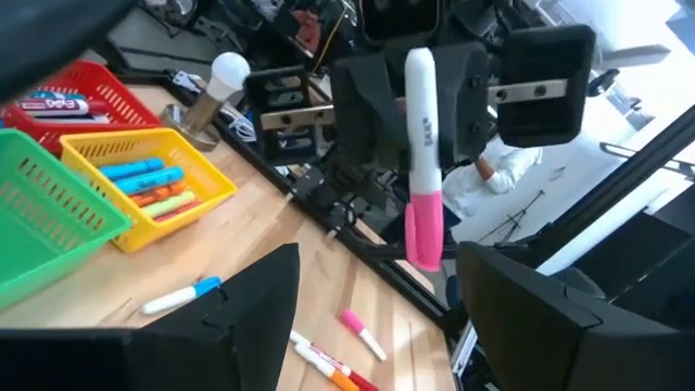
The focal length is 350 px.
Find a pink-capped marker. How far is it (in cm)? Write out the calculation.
Position in the image: (351, 320)
Edges: (342, 311), (385, 354)
Span in pixels = sqrt((385 - 342)**2 + (354 - 311)**2) = 61 px
Actual span ~ 8.3 cm
Distance = focal length * actual span / span in pixels = 350 * 8.3 / 61 = 47.6 cm
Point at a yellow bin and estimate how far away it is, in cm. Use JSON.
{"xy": [92, 150], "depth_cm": 32.8}
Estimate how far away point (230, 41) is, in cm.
436.9
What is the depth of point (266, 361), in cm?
7.7
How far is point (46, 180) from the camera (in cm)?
26.7
